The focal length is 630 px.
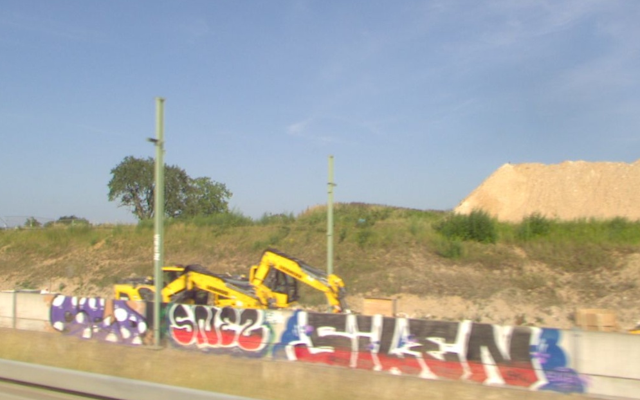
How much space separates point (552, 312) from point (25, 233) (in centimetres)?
5306

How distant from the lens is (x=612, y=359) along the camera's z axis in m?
15.1

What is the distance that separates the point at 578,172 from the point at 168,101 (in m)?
49.9

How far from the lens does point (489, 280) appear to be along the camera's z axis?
42.6 m

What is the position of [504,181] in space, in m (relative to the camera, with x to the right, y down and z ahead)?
(17.74, -1.70, 63.28)

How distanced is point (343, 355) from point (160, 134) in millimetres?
9471

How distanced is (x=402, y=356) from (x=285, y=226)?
35192mm

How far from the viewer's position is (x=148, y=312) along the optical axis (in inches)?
832

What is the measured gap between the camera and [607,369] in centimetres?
1509

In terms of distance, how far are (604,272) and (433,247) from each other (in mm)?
10960

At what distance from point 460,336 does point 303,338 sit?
4.64m

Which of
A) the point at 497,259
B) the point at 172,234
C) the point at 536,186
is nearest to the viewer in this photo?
the point at 497,259

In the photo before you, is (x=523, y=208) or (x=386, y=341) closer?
(x=386, y=341)

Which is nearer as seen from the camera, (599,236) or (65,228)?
(599,236)

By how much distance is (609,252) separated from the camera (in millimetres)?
44671

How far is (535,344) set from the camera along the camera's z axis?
15.8 metres

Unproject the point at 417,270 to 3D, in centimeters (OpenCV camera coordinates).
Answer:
(651, 463, 4339)

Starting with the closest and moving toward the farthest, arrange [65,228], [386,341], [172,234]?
[386,341], [172,234], [65,228]

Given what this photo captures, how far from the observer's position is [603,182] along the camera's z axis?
196 ft

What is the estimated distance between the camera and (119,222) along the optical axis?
6948cm

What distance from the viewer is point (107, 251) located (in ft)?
188

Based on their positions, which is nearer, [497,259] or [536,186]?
[497,259]

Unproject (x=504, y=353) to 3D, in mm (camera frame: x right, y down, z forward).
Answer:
(4575, 3694, 16108)
